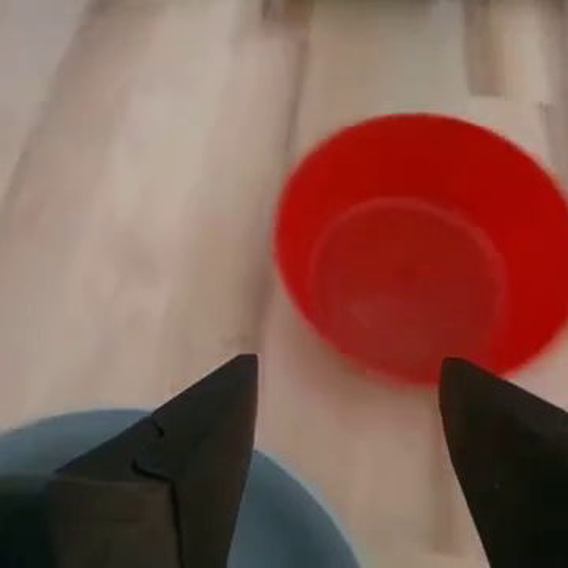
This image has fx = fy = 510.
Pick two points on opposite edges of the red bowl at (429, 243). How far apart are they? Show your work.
Physical size ≈ 11.3 cm
Edges: (428, 115), (428, 382)
Size in pixels = 382 - 115 = 267 px
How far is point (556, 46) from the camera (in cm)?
30.5
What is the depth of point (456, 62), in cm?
29.7
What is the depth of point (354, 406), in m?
0.210
